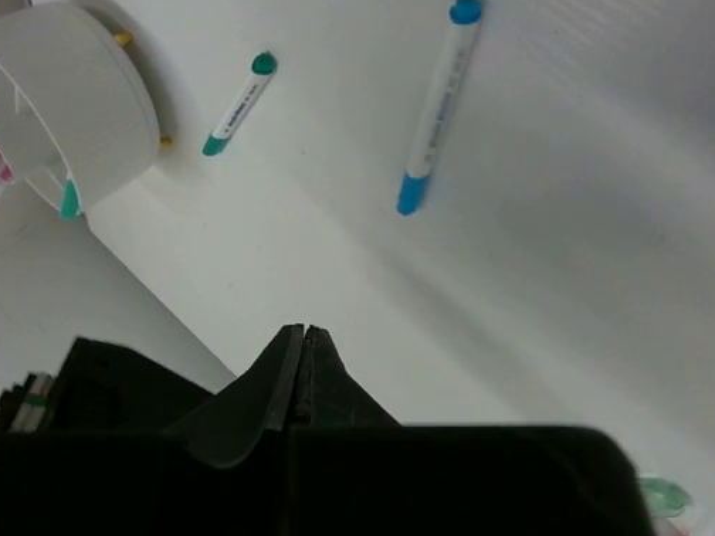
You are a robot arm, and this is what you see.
By my estimate, pixel column 383, row 393 is 488 millimeters from the camera.
Pixel column 165, row 94 is at a depth of 420 millimeters.
From the viewpoint, pixel column 325, row 192 is farther than pixel column 701, row 402 by approximately 92 millimeters.
The distance between the lens and pixel column 606, row 122 is 220 millimeters.
Pixel column 474, row 75 lies at roughly 244 millimeters from the camera.
Pixel column 9, row 134 appears at a camera distance of 375 millimeters.
The vector from pixel column 474, row 75 to pixel column 606, row 122 has a length of 58 millimeters.
Taking depth into account, pixel column 9, row 134 and pixel column 701, row 402 are 450 millimeters apart.
